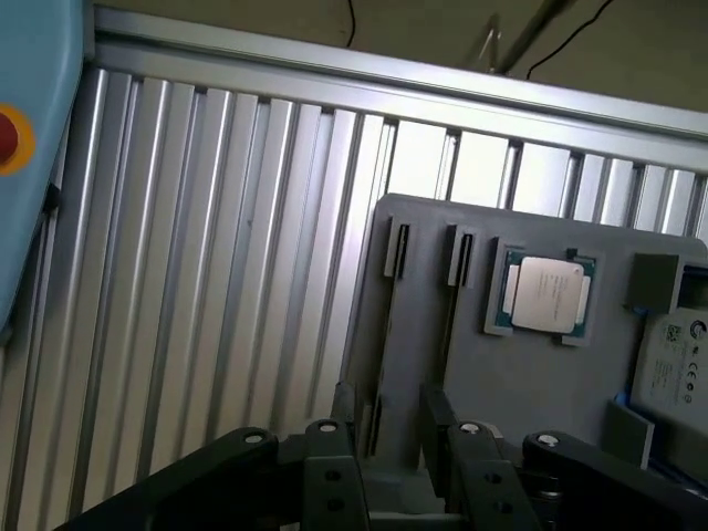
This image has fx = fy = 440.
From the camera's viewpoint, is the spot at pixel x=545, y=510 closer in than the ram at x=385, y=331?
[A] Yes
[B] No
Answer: [A] Yes
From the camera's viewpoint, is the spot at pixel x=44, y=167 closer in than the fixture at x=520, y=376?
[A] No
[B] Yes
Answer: [B] Yes
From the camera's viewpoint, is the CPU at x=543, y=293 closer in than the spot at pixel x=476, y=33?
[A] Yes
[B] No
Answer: [A] Yes
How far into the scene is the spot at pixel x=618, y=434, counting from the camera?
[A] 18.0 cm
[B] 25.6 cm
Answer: [B] 25.6 cm
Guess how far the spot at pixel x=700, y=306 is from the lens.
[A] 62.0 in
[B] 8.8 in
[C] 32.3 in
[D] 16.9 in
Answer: [B] 8.8 in
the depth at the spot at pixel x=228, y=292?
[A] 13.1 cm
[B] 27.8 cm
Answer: [B] 27.8 cm
